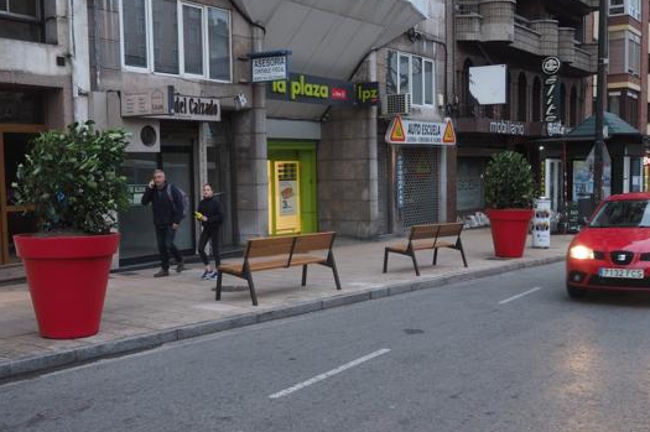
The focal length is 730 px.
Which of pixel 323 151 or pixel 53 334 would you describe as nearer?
pixel 53 334

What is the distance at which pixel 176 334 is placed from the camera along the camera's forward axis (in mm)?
8308

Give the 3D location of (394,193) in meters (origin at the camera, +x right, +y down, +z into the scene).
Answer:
(2.05, -0.66, 21.66)

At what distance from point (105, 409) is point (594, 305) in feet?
22.9

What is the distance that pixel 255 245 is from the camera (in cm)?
1014

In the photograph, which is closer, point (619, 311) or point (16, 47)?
point (619, 311)

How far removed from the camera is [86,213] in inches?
308

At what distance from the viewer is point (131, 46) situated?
1376 centimetres

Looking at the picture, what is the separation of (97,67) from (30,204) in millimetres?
5764

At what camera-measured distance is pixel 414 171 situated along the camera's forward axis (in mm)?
22953

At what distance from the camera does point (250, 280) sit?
10060 mm

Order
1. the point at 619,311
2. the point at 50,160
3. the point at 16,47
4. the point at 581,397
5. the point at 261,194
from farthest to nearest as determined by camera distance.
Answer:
the point at 261,194
the point at 16,47
the point at 619,311
the point at 50,160
the point at 581,397

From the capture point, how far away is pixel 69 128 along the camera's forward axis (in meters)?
7.80

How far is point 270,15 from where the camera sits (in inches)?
645

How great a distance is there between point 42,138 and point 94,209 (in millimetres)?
929

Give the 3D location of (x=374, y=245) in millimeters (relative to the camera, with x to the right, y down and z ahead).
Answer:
(1294, 778, 19124)

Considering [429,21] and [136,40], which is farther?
[429,21]

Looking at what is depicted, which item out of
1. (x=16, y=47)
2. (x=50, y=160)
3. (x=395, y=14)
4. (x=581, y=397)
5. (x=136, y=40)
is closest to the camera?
(x=581, y=397)

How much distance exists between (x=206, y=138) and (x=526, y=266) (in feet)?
23.8

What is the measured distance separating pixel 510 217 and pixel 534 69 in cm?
1640

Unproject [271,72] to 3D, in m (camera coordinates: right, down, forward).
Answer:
(-1.14, -3.08, 15.59)

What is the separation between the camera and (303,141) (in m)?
20.4

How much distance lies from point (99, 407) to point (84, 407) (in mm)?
123
